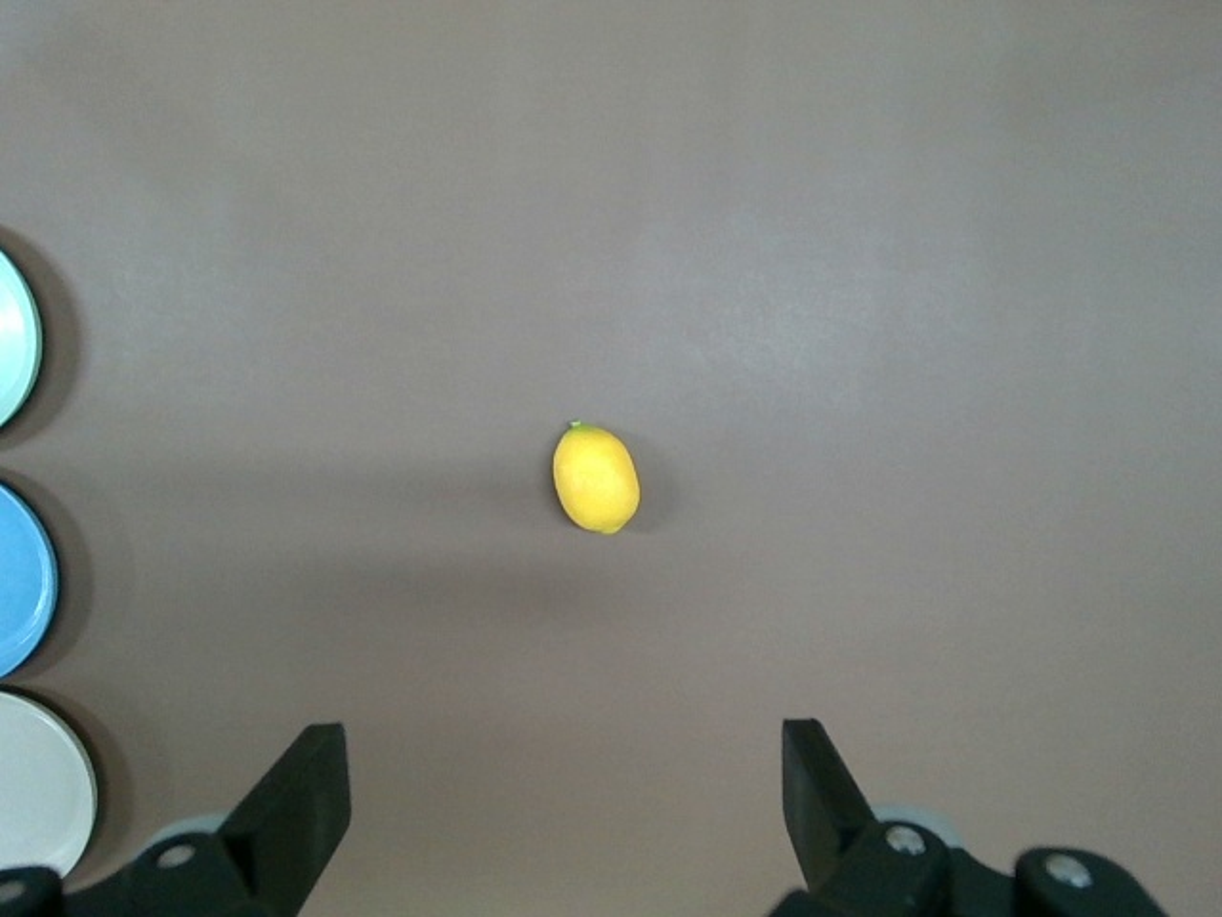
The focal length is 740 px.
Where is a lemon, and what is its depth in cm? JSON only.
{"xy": [592, 463], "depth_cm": 57.4}
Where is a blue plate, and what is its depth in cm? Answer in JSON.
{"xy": [27, 554], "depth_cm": 63.3}
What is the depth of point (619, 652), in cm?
64.5
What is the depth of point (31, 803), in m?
0.658
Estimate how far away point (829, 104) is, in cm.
58.9
